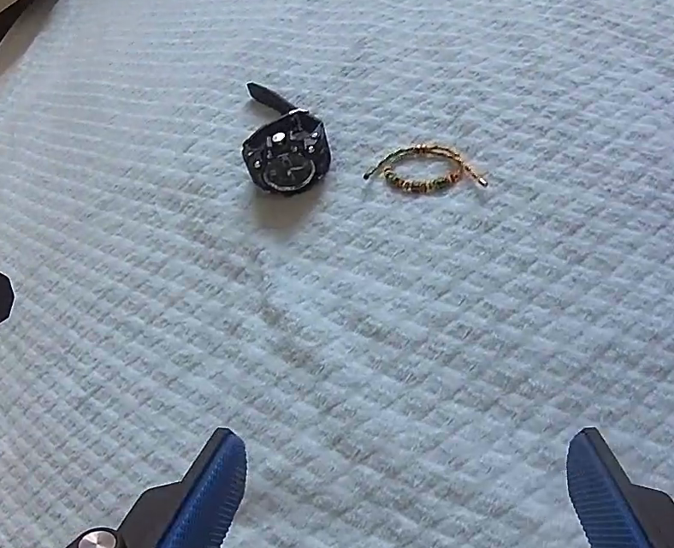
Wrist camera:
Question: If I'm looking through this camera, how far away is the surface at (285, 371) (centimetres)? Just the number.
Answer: 34.4

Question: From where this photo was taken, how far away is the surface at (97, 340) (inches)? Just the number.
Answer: 16.3

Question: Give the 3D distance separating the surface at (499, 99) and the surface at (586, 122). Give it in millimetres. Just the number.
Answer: 72

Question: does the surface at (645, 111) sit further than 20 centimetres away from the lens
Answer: Yes

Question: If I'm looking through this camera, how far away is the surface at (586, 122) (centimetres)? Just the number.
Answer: 35.8

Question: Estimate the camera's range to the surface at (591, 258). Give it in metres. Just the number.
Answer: 0.315

